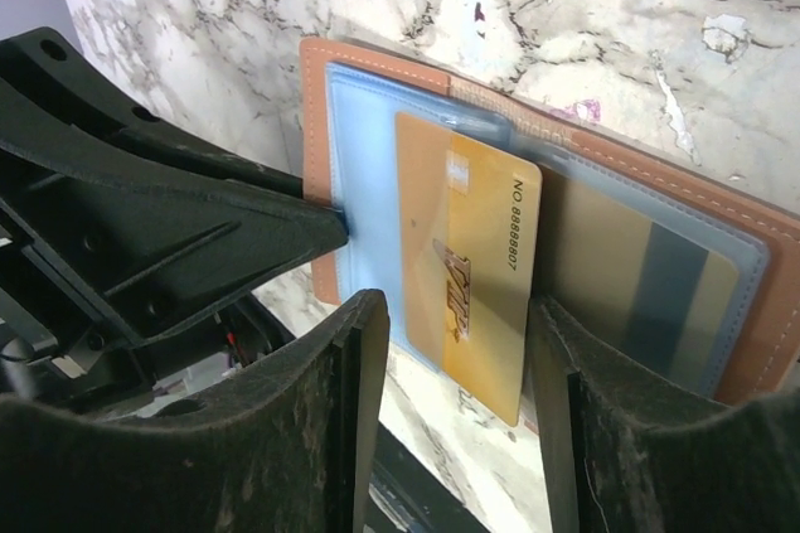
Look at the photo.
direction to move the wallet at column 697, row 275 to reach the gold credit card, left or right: left
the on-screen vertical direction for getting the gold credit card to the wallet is down
